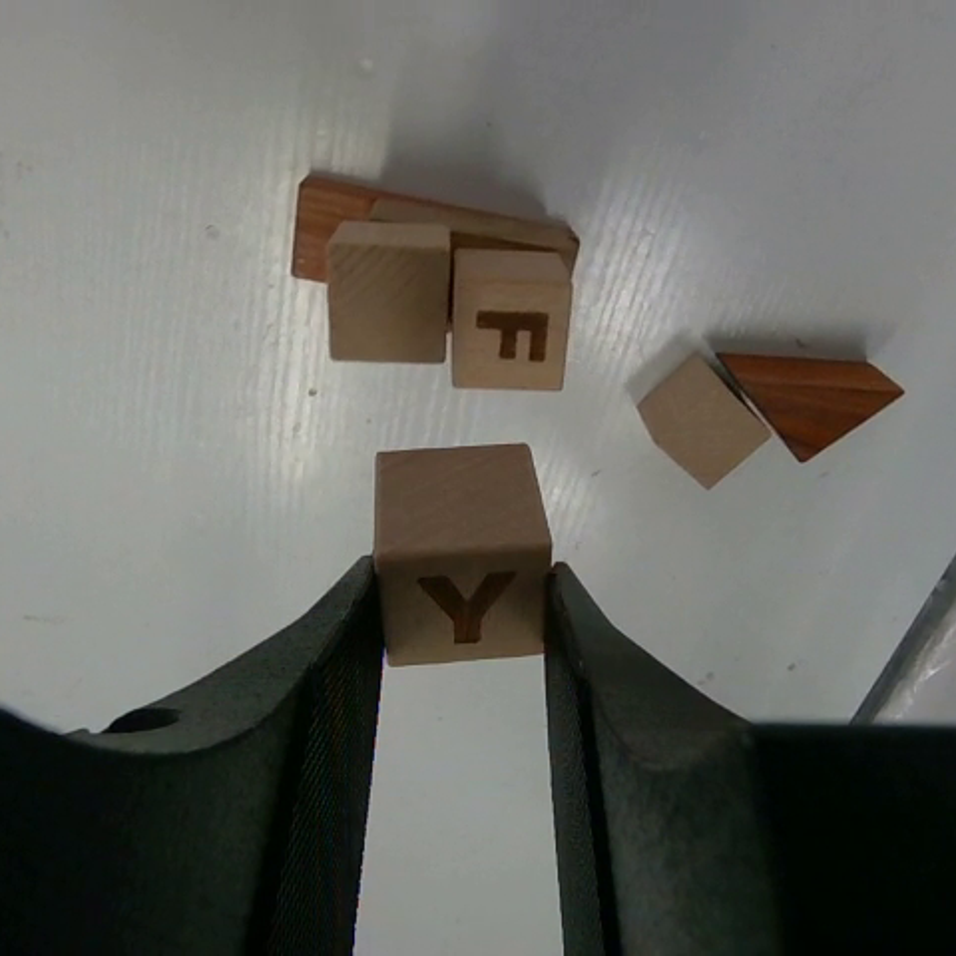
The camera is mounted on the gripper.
(1) If the photo were mistakenly rotated 180 degrees and then flipped left-to-right, which side of centre would the reddish-brown wedge be on, left or right? Answer in JSON.
Solution: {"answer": "right"}
(2) Is the reddish-brown wedge less or more of a hazard to an arm working on the left side of the view than to one on the right? Answer in JSON.
Solution: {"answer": "less"}
(3) After mirroring the image left-to-right, would the reddish-brown bar sit to the right or left of the loose tan cube at pixel (704, 419)? Answer in JSON.
Solution: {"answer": "right"}
(4) A person stands opposite the camera, facing it. Is 'reach right from the loose tan cube at pixel (704, 419)' the right advice for getting the tan block at pixel (387, 291)? Answer in JSON.
Solution: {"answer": "yes"}
